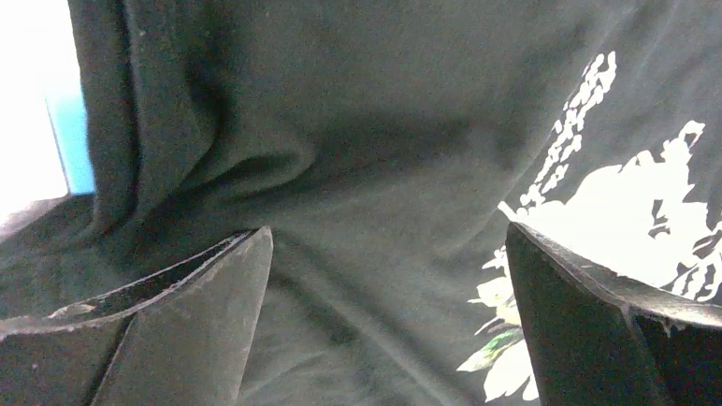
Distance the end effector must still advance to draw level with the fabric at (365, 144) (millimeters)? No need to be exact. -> 28 millimetres
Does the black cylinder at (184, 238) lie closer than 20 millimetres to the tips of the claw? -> I don't see any black cylinder in this image.
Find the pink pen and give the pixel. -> I don't see the pink pen anywhere in the frame.
